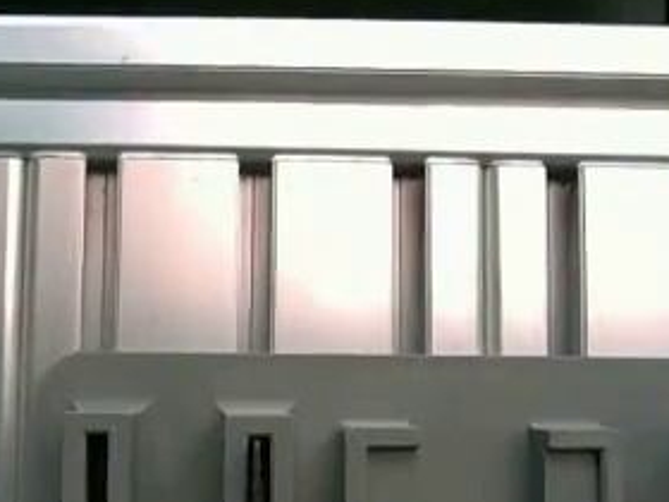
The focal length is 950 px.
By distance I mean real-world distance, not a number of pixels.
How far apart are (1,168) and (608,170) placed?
15.7 centimetres

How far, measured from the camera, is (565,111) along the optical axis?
0.857 feet

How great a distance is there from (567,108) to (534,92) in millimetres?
10

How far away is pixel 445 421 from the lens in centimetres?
23.7

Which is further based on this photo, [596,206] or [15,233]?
[596,206]

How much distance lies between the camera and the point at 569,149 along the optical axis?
25.9 centimetres

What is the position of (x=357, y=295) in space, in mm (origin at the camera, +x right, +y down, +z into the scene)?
(5, 11, 245)

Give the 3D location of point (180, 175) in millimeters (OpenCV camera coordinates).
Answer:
(-40, -19, 243)

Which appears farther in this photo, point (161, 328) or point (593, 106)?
point (593, 106)

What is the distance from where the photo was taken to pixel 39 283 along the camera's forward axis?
0.768 feet

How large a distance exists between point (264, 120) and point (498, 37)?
6.6 centimetres

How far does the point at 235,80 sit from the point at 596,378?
0.12 metres

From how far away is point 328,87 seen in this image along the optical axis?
0.837 feet

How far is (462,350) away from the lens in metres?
0.25

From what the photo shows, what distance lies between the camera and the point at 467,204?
25.3cm

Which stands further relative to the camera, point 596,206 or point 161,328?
point 596,206

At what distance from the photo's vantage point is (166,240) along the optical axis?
0.787ft
